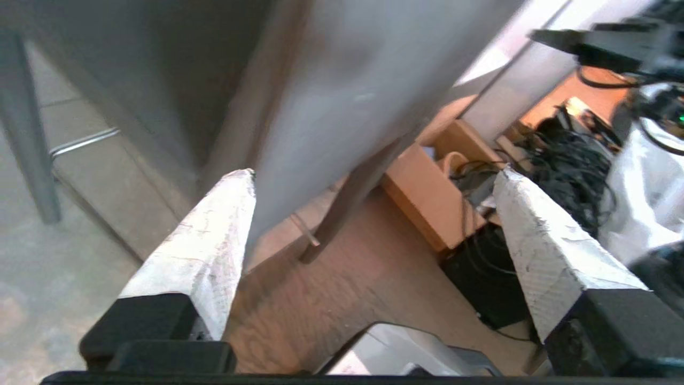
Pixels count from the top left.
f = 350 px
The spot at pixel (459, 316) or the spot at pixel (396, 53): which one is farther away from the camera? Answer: The spot at pixel (459, 316).
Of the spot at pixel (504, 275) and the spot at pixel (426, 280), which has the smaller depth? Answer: The spot at pixel (504, 275).
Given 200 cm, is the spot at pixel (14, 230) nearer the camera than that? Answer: Yep.
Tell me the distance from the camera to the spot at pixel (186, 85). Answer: Roughly 30.2 cm.
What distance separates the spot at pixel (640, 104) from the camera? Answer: Roughly 132.4 cm.
